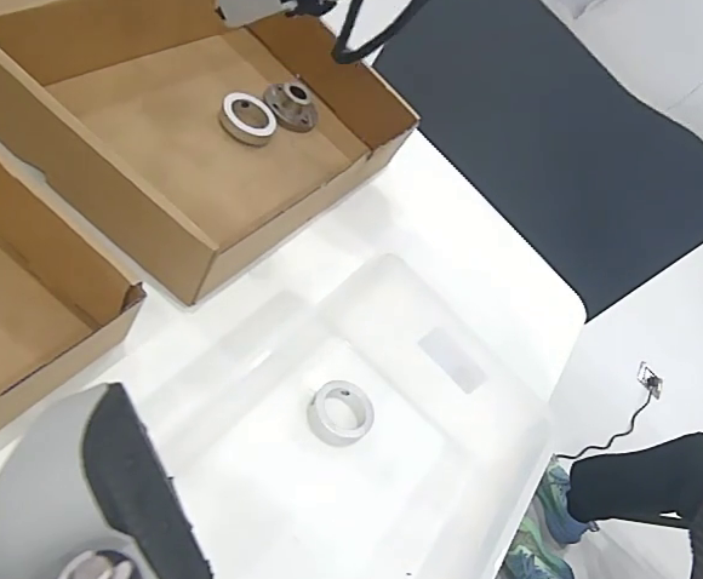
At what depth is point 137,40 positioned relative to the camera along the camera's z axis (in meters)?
0.568

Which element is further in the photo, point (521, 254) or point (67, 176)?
point (521, 254)

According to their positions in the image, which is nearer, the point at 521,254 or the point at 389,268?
the point at 389,268

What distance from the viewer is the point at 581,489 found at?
130.0 cm

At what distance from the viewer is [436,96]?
1276 mm

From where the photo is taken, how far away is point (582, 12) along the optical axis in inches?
15.75

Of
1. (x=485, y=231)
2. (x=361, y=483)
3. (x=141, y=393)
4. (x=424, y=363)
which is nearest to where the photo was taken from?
(x=141, y=393)

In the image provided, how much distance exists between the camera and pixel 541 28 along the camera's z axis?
1.101 meters

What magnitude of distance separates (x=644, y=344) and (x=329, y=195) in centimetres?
215.3

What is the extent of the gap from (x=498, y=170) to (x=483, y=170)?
0.036 metres

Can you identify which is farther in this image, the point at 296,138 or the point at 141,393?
the point at 296,138

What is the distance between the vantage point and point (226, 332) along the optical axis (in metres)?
0.456

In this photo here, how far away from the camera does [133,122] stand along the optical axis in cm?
53.2

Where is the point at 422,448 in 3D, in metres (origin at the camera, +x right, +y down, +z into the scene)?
(0.059, 0.133, 0.475)

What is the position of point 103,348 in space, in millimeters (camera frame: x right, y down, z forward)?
(-153, 37, 380)

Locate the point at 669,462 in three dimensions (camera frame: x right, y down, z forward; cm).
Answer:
(66.0, 34.7, 109.2)

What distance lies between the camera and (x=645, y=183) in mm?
1108

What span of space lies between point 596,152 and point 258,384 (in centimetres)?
94.1

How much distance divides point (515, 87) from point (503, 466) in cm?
89.8

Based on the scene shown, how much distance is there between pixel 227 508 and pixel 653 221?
1.062 metres

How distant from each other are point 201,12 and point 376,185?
8.80 inches

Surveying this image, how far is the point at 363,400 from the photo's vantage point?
461mm

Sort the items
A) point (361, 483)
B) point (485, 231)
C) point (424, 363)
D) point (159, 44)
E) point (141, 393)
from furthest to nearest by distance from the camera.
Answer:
point (485, 231)
point (159, 44)
point (424, 363)
point (361, 483)
point (141, 393)
